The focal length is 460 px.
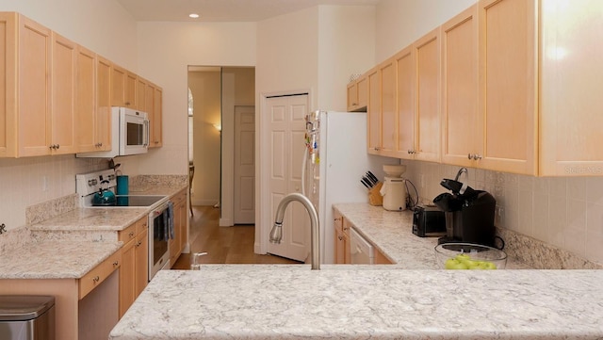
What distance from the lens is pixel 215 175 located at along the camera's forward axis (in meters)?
10.3

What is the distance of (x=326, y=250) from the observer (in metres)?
4.34

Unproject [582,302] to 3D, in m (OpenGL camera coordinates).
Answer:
(0.70, -0.33, -1.13)

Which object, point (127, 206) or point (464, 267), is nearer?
point (464, 267)

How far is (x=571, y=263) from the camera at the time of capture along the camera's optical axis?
6.50 feet

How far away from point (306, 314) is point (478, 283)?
515mm

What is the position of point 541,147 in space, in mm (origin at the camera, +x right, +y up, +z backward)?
(867, 82, -1649)

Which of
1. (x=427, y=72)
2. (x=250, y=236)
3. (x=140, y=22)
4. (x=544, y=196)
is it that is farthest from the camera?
(x=250, y=236)

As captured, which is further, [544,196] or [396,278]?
[544,196]

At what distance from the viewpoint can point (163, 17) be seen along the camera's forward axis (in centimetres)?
566

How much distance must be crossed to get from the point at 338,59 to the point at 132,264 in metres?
3.23

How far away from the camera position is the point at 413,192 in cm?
423

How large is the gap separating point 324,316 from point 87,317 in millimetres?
2721

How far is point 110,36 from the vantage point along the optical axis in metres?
4.87

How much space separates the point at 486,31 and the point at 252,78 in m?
6.27

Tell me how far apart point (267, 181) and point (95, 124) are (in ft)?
8.56

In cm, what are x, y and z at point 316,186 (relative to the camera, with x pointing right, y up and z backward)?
(14, -17, -445)

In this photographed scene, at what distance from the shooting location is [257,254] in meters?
6.05

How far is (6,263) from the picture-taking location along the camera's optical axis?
254 cm

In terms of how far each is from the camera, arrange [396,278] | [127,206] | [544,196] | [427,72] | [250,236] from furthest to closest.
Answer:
1. [250,236]
2. [127,206]
3. [427,72]
4. [544,196]
5. [396,278]

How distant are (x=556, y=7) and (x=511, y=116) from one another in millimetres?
422

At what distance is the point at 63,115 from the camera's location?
3049 mm

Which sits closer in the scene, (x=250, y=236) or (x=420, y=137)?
(x=420, y=137)
